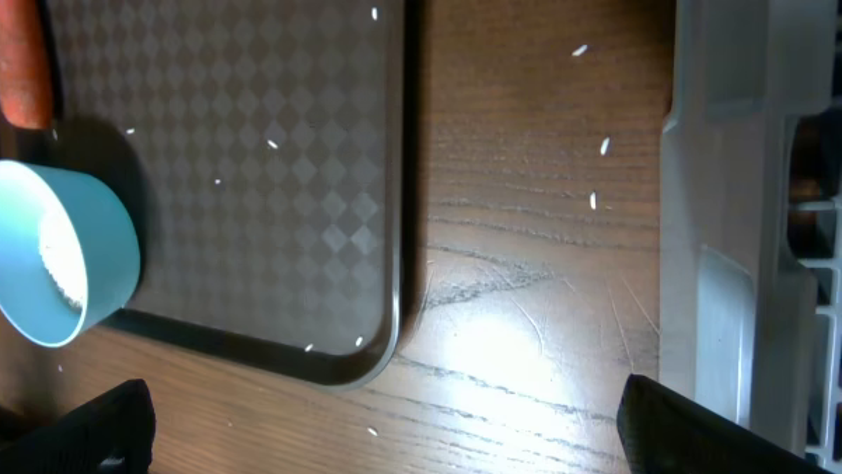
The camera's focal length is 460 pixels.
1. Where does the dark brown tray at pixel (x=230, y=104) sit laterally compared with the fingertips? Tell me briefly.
Should be 8.9 cm to the left.
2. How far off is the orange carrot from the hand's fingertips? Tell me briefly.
Looks like 34.3 cm.
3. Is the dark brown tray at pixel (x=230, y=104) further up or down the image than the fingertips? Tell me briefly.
In the image, the dark brown tray at pixel (x=230, y=104) appears further up.
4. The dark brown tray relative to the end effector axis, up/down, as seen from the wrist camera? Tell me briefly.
That's 4.0 cm up, gripper frame.
